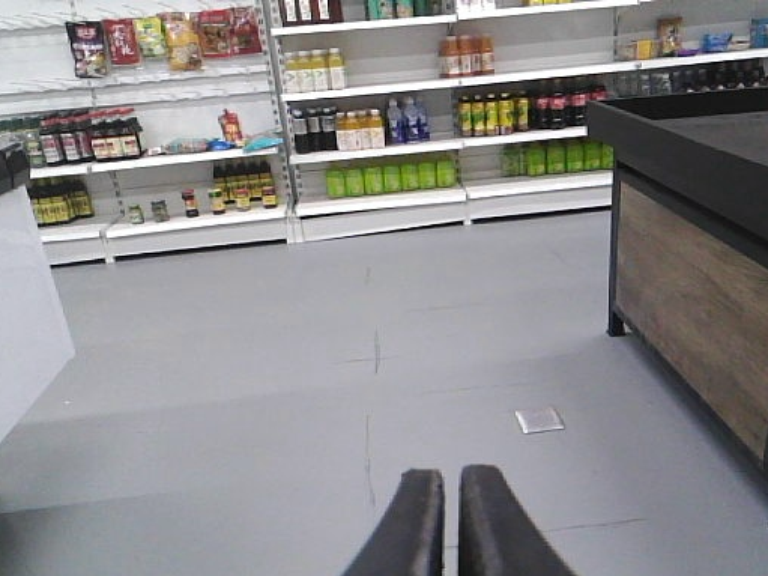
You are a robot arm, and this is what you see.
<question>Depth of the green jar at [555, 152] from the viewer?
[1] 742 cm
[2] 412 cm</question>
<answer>2</answer>
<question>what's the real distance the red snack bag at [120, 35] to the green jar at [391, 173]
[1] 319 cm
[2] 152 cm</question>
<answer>2</answer>
